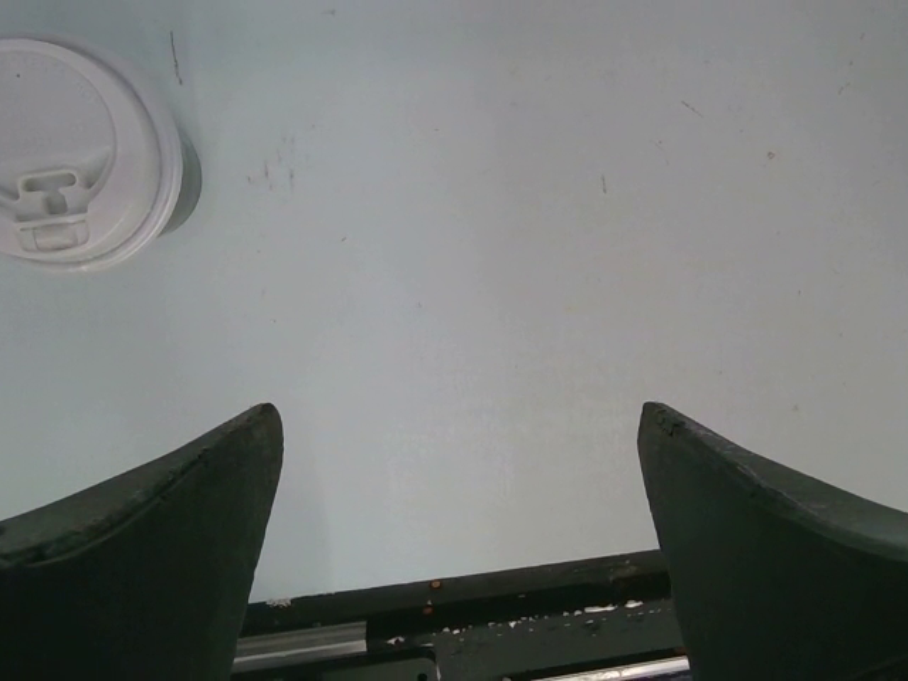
Distance the end effector must still advance to come level with the white lid?
I'd say 11.8 centimetres.
